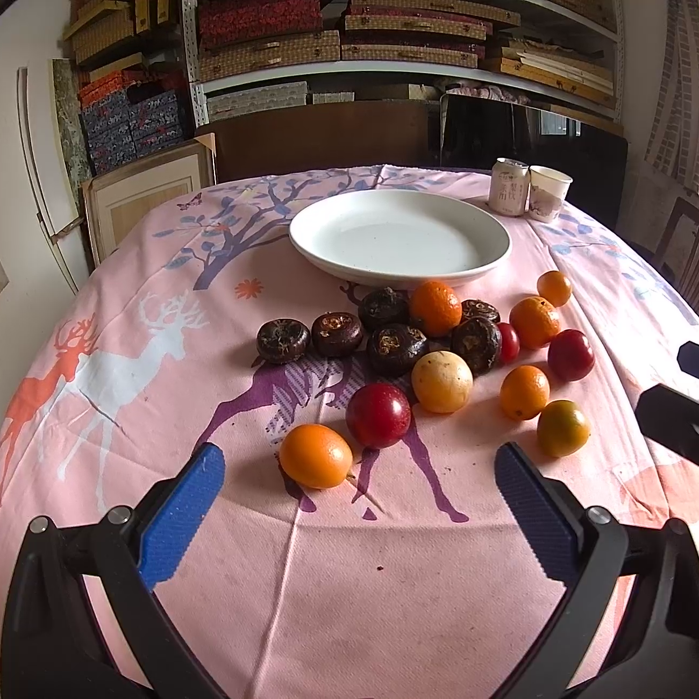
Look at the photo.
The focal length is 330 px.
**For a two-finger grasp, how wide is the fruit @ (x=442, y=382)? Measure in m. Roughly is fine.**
0.04m

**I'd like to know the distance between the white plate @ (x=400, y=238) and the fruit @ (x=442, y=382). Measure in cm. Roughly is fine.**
25cm

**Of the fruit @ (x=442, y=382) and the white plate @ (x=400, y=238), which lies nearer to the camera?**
The fruit

